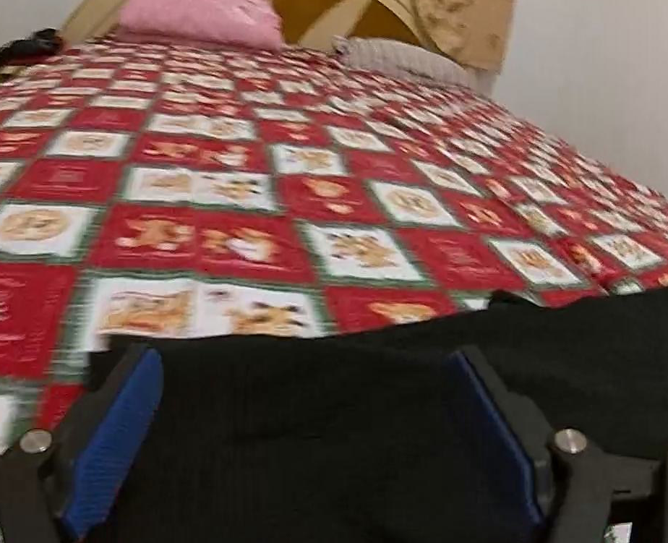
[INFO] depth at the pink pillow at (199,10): 48.0 inches
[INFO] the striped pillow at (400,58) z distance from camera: 61.7 inches
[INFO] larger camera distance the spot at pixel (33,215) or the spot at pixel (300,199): the spot at pixel (300,199)
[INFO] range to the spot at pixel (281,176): 17.2 inches
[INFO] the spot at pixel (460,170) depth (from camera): 23.7 inches
